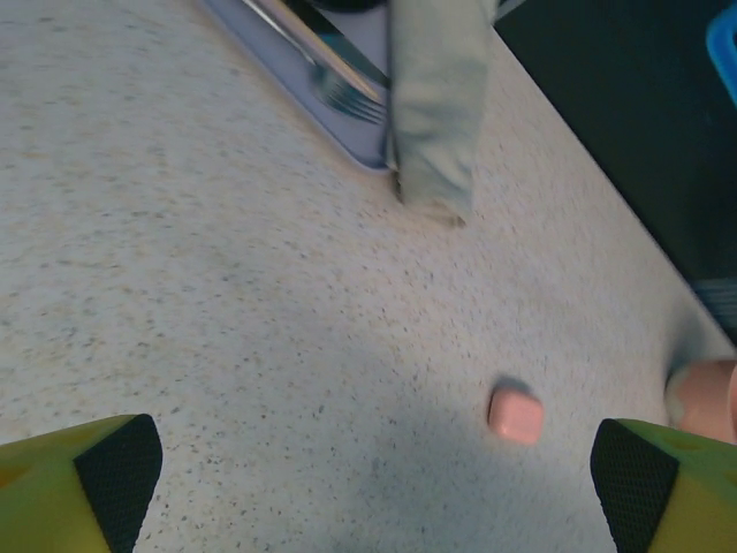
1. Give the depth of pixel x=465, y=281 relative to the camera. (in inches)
Approximately 15.7 inches.
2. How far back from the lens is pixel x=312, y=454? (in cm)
About 30.3 centimeters.
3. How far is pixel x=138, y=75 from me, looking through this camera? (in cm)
Roughly 26.3 centimeters from the viewpoint.
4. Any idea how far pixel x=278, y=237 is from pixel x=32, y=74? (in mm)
Looks like 157 millimeters.
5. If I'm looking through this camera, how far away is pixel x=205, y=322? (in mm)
Approximately 272 millimeters.
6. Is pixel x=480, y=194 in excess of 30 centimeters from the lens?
yep
